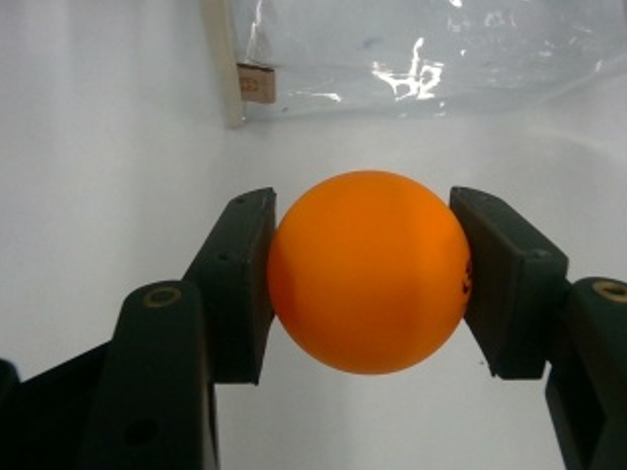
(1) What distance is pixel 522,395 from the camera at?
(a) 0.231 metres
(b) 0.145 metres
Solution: a
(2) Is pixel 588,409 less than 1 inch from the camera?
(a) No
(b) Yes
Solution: a
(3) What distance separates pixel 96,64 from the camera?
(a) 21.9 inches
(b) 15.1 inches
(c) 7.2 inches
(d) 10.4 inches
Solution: d
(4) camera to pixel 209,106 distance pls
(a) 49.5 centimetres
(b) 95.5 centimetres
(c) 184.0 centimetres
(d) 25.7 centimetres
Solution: d
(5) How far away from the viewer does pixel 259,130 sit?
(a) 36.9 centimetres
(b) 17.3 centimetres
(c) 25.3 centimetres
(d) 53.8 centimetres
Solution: c
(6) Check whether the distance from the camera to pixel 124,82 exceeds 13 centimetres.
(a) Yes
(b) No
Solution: a
